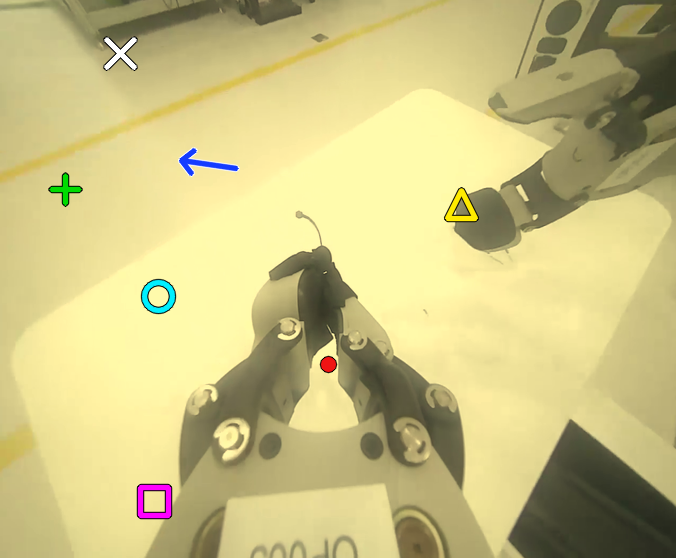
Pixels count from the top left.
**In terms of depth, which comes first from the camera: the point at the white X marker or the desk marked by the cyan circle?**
desk marked by the cyan circle

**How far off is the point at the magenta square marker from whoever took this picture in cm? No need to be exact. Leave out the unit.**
26

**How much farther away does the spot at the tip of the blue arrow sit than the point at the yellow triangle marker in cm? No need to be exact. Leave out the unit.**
116

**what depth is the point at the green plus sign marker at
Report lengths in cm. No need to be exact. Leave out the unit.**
126

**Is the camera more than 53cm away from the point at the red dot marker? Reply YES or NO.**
NO.

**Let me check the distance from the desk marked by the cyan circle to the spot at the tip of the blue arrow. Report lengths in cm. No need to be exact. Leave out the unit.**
144

